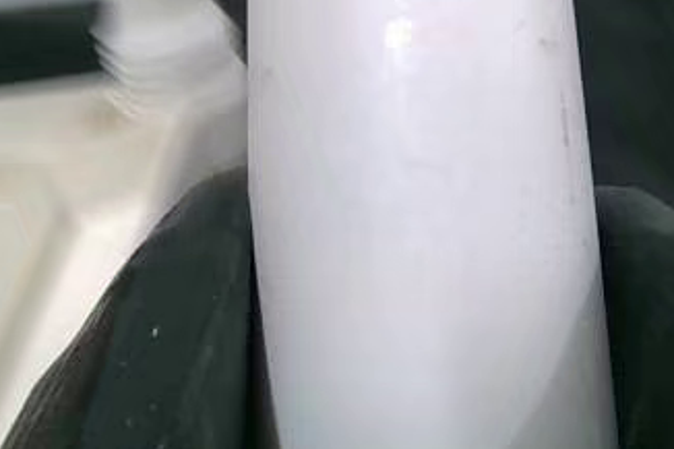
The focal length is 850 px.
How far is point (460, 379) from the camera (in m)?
0.066
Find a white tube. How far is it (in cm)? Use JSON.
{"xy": [424, 234], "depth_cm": 6.8}
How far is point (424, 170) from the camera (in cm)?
6.9
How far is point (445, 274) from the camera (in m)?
0.068
